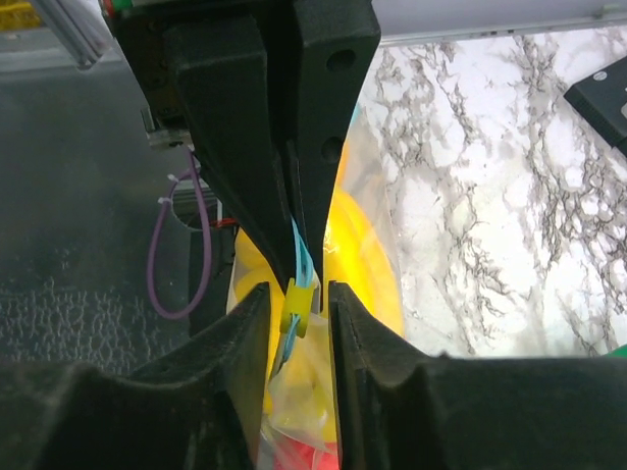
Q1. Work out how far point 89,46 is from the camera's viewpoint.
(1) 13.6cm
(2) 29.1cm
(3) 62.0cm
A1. 3

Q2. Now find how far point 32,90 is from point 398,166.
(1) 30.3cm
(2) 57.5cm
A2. 2

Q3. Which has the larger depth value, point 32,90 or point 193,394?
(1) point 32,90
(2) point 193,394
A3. 1

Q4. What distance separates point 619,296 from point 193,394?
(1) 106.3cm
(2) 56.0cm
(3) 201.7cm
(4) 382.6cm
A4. 2

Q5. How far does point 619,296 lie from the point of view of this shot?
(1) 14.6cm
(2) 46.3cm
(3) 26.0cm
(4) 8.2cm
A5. 2

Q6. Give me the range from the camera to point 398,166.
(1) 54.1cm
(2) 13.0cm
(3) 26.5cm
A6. 1

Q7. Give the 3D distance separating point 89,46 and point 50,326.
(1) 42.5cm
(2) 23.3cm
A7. 1

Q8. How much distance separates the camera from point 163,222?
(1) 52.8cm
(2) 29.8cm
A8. 1

